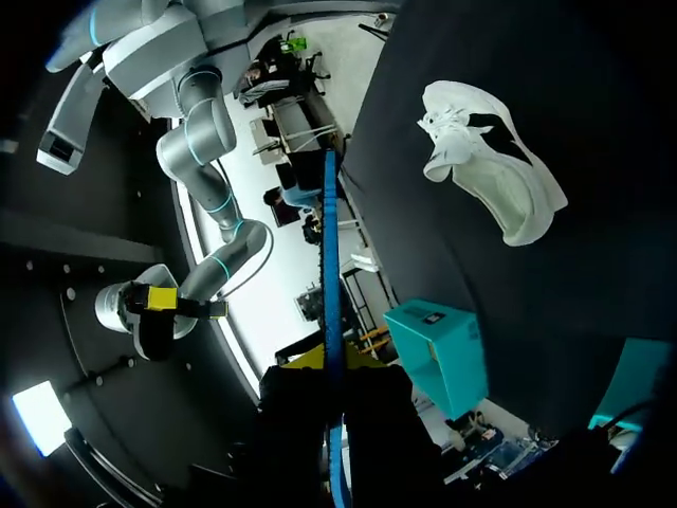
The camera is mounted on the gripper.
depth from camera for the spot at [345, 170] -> 98 cm.
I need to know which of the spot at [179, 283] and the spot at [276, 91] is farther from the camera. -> The spot at [179, 283].
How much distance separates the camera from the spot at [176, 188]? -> 268 cm.
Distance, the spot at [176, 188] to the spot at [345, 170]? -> 311 cm.
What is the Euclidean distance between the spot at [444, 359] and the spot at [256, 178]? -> 353 cm.
